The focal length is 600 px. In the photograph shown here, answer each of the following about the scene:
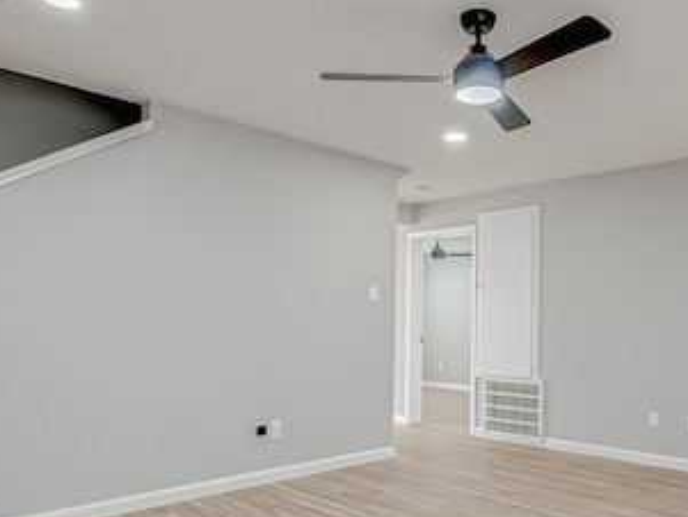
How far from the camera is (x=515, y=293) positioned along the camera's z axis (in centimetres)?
596

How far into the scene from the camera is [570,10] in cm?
265

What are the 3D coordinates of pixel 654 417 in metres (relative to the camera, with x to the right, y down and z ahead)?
(2.68, 1.36, 4.66)

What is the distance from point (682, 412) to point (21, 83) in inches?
222

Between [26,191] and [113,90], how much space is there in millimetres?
835

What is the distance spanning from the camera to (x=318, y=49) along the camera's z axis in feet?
10.8

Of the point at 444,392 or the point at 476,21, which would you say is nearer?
the point at 476,21

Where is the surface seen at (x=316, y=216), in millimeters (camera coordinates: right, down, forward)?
(-168, -310, 5049)

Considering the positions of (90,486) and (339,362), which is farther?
(339,362)

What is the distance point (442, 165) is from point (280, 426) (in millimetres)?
2625

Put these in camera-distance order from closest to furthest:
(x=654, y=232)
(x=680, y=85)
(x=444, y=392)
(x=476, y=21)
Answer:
(x=476, y=21) → (x=680, y=85) → (x=654, y=232) → (x=444, y=392)

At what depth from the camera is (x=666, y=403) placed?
461cm

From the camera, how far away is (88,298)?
13.1 ft

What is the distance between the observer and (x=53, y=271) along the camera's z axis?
391cm

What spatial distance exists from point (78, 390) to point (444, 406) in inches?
215

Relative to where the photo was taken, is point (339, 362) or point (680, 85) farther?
point (339, 362)

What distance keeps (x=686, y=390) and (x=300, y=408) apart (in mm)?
3181

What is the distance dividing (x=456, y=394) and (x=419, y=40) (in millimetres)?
7315

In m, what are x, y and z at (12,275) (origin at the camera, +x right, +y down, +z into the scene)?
(-1.79, 0.14, 3.79)

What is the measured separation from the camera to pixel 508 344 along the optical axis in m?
5.95

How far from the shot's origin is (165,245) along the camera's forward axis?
170 inches

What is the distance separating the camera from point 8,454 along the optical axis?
3.65 meters

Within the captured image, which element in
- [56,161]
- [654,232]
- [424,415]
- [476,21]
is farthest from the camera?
[424,415]
